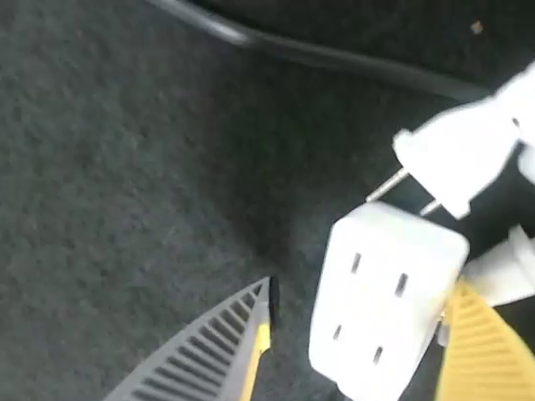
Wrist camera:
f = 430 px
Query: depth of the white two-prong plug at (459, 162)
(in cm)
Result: Roughly 10.3cm
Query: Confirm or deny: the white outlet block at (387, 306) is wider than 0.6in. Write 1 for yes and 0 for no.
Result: 1
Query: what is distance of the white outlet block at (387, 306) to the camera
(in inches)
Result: Roughly 4.5in
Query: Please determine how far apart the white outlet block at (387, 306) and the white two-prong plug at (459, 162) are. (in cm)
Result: Roughly 4.1cm
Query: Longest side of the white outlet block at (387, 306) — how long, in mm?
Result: Roughly 55mm
